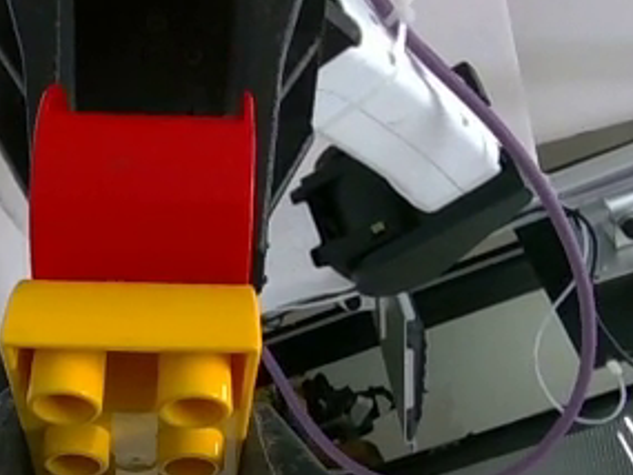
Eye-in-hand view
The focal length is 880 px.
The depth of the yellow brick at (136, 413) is 4 inches.
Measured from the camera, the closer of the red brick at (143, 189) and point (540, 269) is the red brick at (143, 189).
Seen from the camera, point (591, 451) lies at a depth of 179 inches.
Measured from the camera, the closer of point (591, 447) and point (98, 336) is point (98, 336).
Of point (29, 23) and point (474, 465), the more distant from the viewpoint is point (474, 465).
